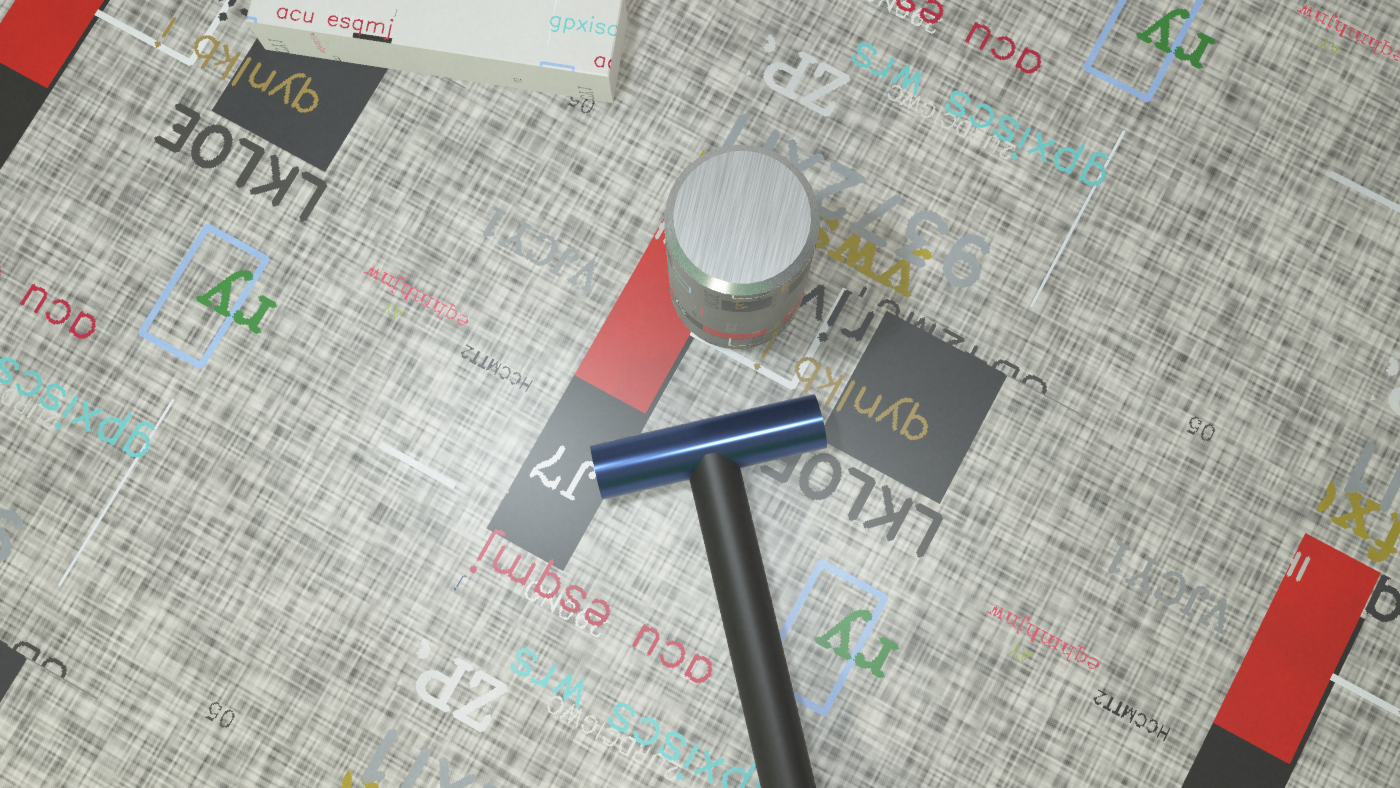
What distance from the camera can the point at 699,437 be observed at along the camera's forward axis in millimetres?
774

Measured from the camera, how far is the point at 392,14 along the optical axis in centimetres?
79.8

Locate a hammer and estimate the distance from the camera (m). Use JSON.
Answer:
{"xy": [733, 551], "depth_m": 0.765}

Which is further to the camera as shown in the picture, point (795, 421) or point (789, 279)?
point (795, 421)

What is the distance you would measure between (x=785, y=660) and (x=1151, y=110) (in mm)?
332

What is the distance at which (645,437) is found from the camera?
77.8cm

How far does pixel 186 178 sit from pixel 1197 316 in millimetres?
507

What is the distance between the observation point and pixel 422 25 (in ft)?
2.615

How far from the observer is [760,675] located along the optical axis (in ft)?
2.478

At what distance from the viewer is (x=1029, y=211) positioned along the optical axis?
0.819 metres

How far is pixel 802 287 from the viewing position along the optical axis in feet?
2.456

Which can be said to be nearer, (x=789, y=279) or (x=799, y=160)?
(x=789, y=279)

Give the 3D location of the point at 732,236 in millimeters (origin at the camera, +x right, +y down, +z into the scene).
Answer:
(14, -66, 692)

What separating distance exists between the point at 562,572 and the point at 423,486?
80mm

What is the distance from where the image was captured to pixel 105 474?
31.42 inches

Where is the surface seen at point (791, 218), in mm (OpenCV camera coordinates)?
(39, -74, 693)

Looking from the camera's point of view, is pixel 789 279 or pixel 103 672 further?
pixel 103 672

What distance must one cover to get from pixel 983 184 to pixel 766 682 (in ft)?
0.887
